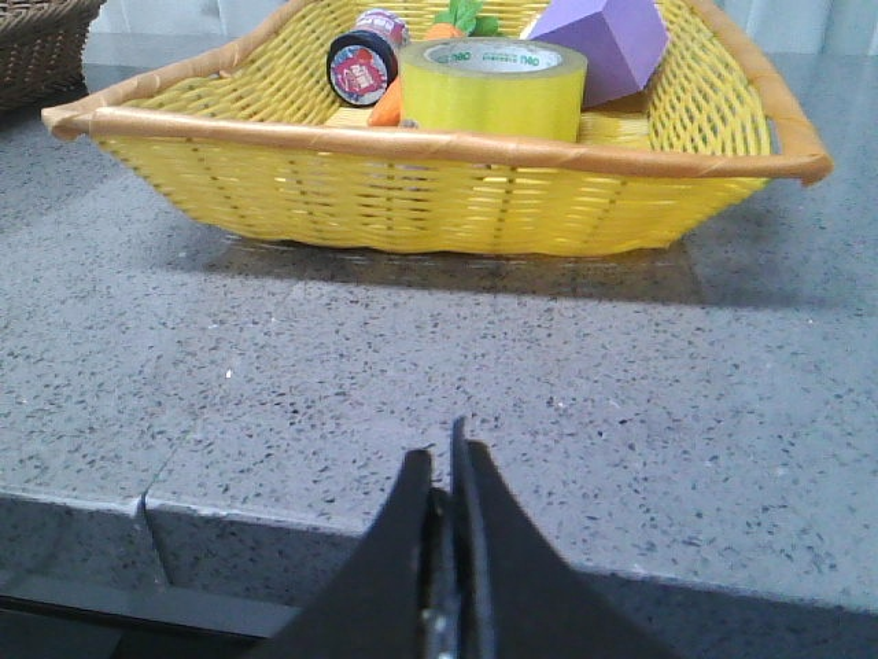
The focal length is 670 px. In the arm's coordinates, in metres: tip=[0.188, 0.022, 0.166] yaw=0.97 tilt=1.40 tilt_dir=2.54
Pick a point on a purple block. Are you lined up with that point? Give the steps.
Purple block: at (604, 41)
Going straight down, the gripper lands: below the image
Gap right in the image ≈ 0.101 m
Gap up in the image ≈ 0.355 m
Image right, in the arm's axes = (cos(yaw), sin(yaw)) = (cos(0.97), sin(0.97)) = (0.565, 0.825)
Image up, in the arm's axes = (-sin(yaw), cos(yaw)) = (-0.825, 0.565)
Move = gap right · image right + gap up · image up = 0.101 · (0.565, 0.825) + 0.355 · (-0.825, 0.565) = (-0.236, 0.284) m
Goal = tip + move = (0.188, 0.022) + (-0.236, 0.284) = (-0.048, 0.306) m
Distance to move = √((-0.236)² + 0.284²) = 0.369 m
Lined up (within 0.02 m)? 0.369 ≥ 0.02, so no
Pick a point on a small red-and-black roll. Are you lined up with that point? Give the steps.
Small red-and-black roll: at (360, 66)
Going straight down, the gripper lands: below the image
Gap right in the image ≈ -0.053 m
Gap up in the image ≈ 0.401 m
Image right, in the arm's axes = (cos(yaw), sin(yaw)) = (cos(0.97), sin(0.97)) = (0.565, 0.825)
Image up, in the arm's axes = (-sin(yaw), cos(yaw)) = (-0.825, 0.565)
Move = gap right · image right + gap up · image up = -0.053 · (0.565, 0.825) + 0.401 · (-0.825, 0.565) = (-0.361, 0.183) m
Goal = tip + move = (0.188, 0.022) + (-0.361, 0.183) = (-0.173, 0.205) m
Distance to move = √((-0.361)² + 0.183²) = 0.405 m
Lined up (within 0.02 m)? 0.405 ≥ 0.02, so no
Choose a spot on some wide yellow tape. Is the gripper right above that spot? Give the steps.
Wide yellow tape: at (494, 85)
Going straight down, the gripper lands: below the image
Gap right in the image ≈ 0.030 m
Gap up in the image ≈ 0.286 m
Image right, in the arm's axes = (cos(yaw), sin(yaw)) = (cos(0.97), sin(0.97)) = (0.565, 0.825)
Image up, in the arm's axes = (-sin(yaw), cos(yaw)) = (-0.825, 0.565)
Move = gap right · image right + gap up · image up = 0.030 · (0.565, 0.825) + 0.286 · (-0.825, 0.565) = (-0.219, 0.186) m
Goal = tip + move = (0.188, 0.022) + (-0.219, 0.186) = (-0.031, 0.208) m
Distance to move = √((-0.219)² + 0.186²) = 0.287 m
Lined up (within 0.02 m)? 0.287 ≥ 0.02, so no
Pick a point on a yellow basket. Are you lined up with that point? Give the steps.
Yellow basket: at (413, 186)
Going straight down, the gripper lands: below the image
Gap right in the image ≈ -0.011 m
Gap up in the image ≈ 0.168 m
Image right, in the arm's axes = (cos(yaw), sin(yaw)) = (cos(0.97), sin(0.97)) = (0.565, 0.825)
Image up, in the arm's axes = (-sin(yaw), cos(yaw)) = (-0.825, 0.565)
Move = gap right · image right + gap up · image up = -0.011 · (0.565, 0.825) + 0.168 · (-0.825, 0.565) = (-0.145, 0.086) m
Goal = tip + move = (0.188, 0.022) + (-0.145, 0.086) = (0.043, 0.108) m
Distance to move = √((-0.145)² + 0.086²) = 0.169 m
Lined up (within 0.02 m)? 0.169 ≥ 0.02, so no
